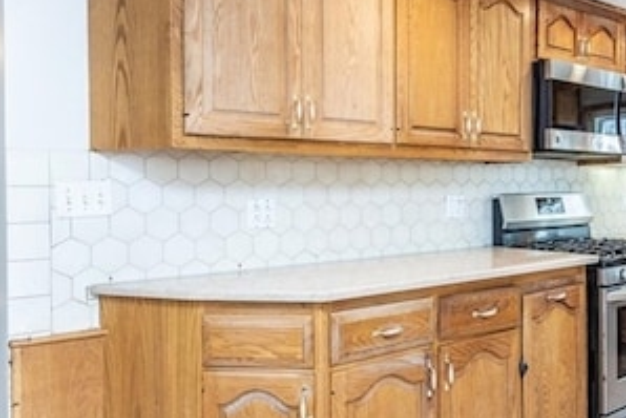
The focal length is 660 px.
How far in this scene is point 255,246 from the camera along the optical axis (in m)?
2.56

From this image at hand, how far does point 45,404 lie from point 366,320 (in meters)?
1.00

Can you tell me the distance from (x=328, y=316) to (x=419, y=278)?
38 cm

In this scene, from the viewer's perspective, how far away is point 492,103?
2.84m

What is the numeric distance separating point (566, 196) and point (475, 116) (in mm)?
1043

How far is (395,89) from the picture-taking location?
99.4 inches

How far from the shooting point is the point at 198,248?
2433 millimetres

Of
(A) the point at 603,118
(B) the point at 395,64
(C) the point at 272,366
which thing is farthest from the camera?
(A) the point at 603,118

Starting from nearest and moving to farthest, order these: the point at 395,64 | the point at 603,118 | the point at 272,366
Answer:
the point at 272,366 → the point at 395,64 → the point at 603,118

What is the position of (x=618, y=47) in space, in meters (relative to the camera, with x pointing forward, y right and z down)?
(3.36, 1.66, -0.88)

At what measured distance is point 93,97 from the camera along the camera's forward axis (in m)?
2.20

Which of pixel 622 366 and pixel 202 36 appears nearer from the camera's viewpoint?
pixel 202 36

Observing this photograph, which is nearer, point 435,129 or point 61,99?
point 61,99

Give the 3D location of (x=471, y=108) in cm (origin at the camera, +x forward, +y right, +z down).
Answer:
(276, 69, -43)

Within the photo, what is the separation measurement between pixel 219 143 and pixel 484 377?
1255mm

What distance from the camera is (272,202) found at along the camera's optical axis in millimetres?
2605

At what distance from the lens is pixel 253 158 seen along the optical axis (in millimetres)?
2562

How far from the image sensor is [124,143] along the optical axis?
215cm

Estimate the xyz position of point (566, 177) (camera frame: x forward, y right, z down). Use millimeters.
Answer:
(3659, 1466, -182)

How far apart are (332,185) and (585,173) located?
6.00ft

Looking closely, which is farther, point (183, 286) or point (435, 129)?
point (435, 129)

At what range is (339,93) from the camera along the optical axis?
238cm

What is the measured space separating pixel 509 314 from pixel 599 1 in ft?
5.97
